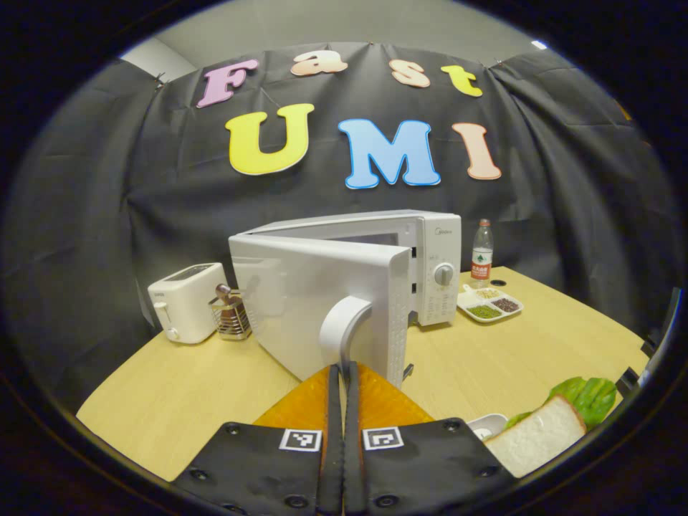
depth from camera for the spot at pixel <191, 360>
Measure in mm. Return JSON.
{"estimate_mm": 380}
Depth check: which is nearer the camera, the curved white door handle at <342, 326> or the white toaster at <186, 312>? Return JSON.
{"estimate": "curved white door handle"}
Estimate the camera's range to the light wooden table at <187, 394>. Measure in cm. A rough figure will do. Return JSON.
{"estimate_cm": 27}
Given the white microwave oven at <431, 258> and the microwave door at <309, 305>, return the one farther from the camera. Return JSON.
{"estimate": "white microwave oven"}
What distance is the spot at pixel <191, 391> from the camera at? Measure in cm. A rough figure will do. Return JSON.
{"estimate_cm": 28}
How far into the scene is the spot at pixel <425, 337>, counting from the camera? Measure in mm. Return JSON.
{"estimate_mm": 435}
